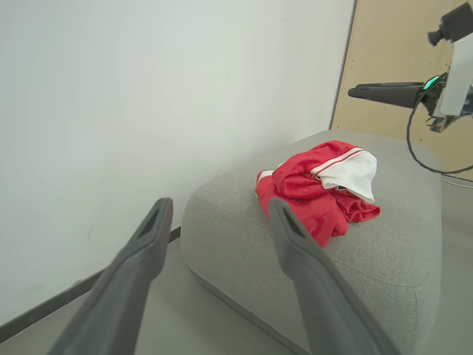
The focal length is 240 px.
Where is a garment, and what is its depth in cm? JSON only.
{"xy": [322, 180], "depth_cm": 45.8}
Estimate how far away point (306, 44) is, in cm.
129.5
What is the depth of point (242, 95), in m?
1.04
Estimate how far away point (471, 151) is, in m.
1.49
